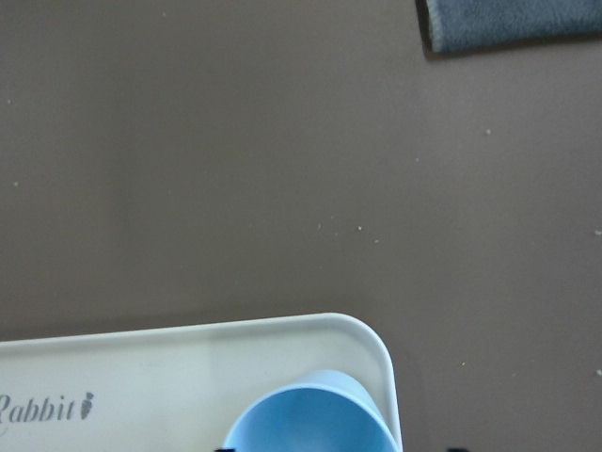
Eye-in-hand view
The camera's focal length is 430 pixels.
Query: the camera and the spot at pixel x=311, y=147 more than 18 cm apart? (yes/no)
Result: yes
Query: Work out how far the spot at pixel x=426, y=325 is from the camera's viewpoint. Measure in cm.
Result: about 25.5 cm
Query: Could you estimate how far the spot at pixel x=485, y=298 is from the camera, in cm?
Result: about 25.2 cm
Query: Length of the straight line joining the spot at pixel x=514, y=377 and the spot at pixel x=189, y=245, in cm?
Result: about 20.9 cm
